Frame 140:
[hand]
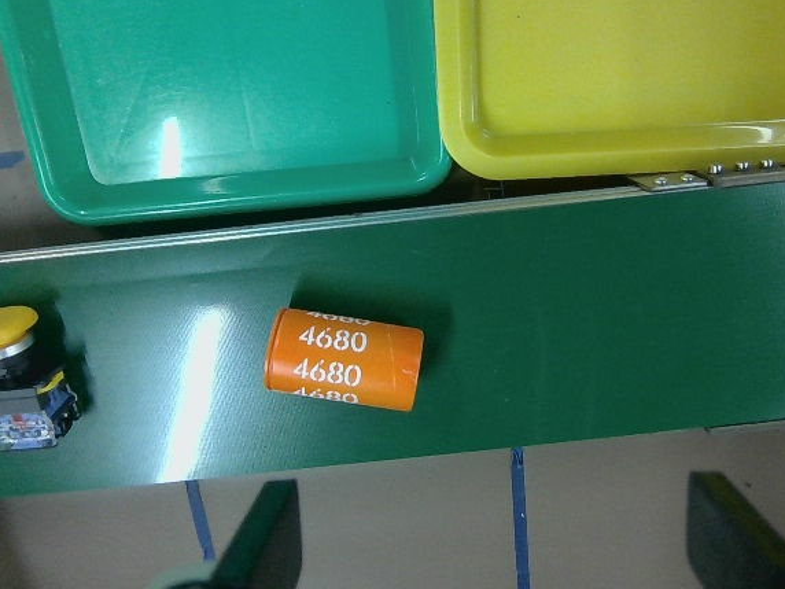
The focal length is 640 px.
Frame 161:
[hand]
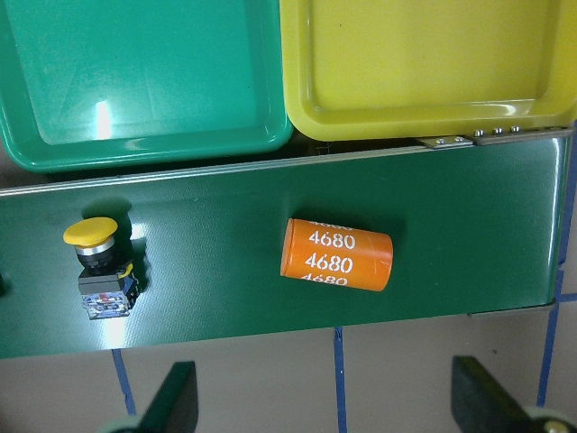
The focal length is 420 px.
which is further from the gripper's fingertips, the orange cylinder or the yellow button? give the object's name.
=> The yellow button
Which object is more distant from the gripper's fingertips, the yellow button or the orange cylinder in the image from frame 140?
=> The yellow button
